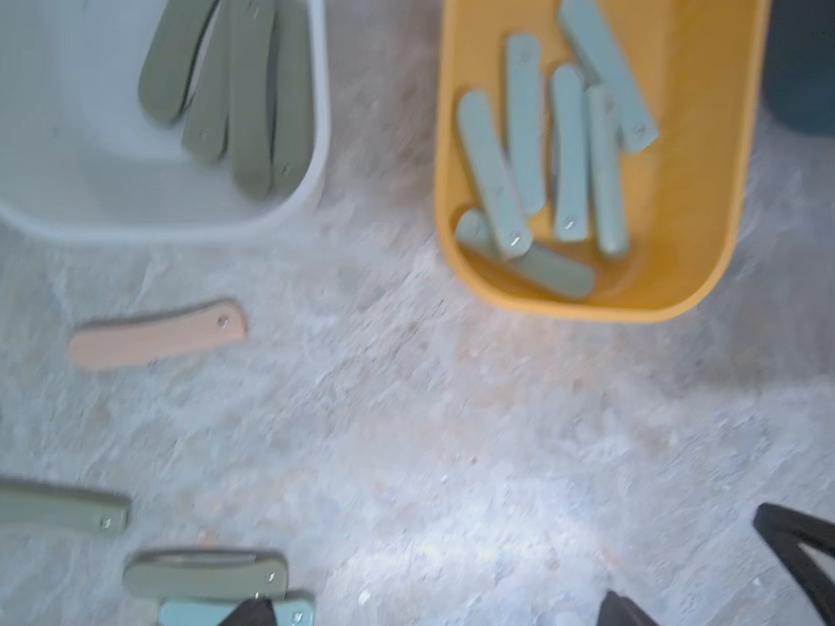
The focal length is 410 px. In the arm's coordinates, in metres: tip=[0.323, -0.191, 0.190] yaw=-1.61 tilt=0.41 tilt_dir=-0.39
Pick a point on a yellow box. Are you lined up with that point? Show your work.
Yellow box: at (694, 149)
Where the gripper would land: (401, 432)
Offset right in the picture ≈ 0.173 m
Offset up in the picture ≈ 0.161 m
Picture right, in the arm's axes = (cos(yaw), sin(yaw)) = (cos(-1.61), sin(-1.61)) = (-0.039, -0.999)
Picture up, in the arm's axes = (-sin(yaw), cos(yaw)) = (0.999, -0.039)
Move = offset right × picture right + offset up × picture up = 0.173 × (-0.039, -0.999) + 0.161 × (0.999, -0.039) = (0.154, -0.179) m
New position = tip + move = (0.323, -0.191) + (0.154, -0.179) = (0.477, -0.370) m
Length of the move = √(0.154² + (-0.179)²) = 0.236 m
Lined up (within 0.02 m)? 0.236 ≥ 0.02, so no
